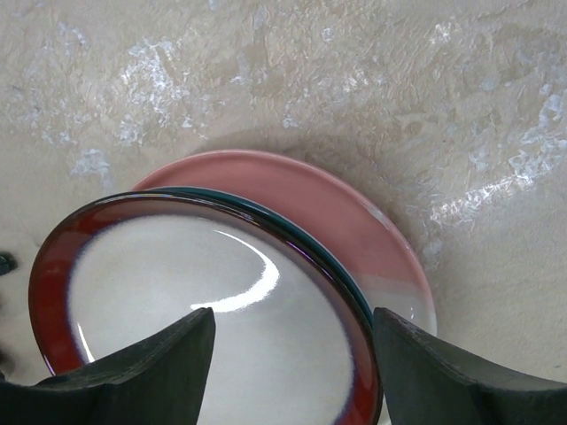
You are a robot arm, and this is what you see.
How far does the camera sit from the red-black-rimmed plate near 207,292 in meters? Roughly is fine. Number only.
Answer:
0.20
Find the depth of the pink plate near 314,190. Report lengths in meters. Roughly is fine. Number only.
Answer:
0.19
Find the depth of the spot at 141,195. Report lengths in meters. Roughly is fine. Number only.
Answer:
0.18
